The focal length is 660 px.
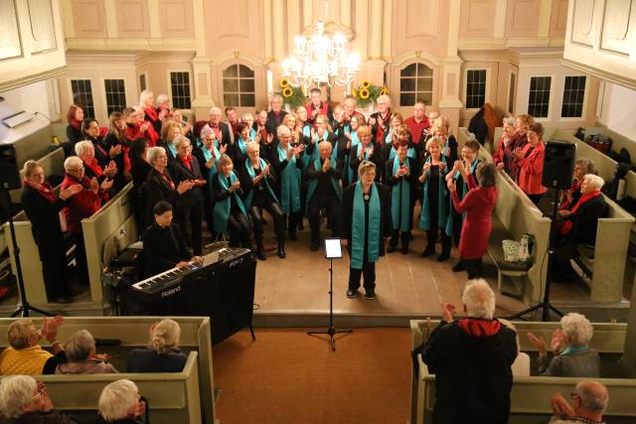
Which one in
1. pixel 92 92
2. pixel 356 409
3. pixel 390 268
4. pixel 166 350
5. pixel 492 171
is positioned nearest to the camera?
pixel 166 350

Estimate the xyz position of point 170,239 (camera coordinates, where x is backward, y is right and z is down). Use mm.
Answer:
(-5930, -1322, 249)

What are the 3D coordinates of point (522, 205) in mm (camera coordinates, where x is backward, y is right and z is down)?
(-7160, 2209, -75)

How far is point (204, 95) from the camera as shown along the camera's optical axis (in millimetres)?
12609

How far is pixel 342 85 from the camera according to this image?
12180 millimetres

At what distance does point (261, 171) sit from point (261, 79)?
5.14 meters

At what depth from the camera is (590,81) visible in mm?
11828

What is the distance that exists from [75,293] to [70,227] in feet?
2.29

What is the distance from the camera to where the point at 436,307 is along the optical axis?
6785mm

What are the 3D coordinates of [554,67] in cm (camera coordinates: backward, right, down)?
(-1171, 418, -257)

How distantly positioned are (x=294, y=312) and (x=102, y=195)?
2509mm

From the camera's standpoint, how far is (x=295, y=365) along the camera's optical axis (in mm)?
5969

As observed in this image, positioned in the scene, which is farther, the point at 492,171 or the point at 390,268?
the point at 390,268

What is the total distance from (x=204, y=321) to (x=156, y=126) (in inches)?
196

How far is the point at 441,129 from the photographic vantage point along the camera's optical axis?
25.9 feet

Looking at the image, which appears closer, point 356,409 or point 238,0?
point 356,409

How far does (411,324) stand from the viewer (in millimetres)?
4770

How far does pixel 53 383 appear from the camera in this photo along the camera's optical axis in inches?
163

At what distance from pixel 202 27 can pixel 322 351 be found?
801 centimetres

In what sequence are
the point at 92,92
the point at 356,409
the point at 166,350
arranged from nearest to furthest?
the point at 166,350, the point at 356,409, the point at 92,92

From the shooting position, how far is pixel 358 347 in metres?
6.29

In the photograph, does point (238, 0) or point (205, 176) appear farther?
point (238, 0)

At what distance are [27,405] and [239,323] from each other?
9.05 feet
